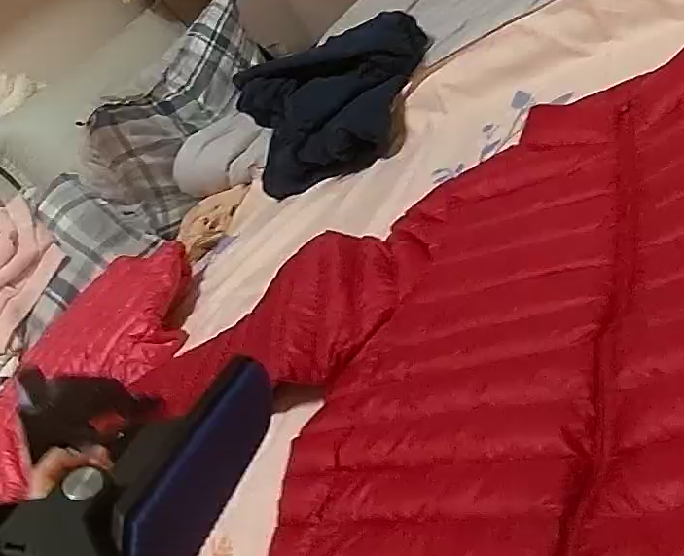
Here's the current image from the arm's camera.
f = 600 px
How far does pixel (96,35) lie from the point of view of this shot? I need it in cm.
168
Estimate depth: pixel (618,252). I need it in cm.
33
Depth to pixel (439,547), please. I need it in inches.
10
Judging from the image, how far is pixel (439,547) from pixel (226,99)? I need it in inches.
51
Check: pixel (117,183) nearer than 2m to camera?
yes
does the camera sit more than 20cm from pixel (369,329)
yes
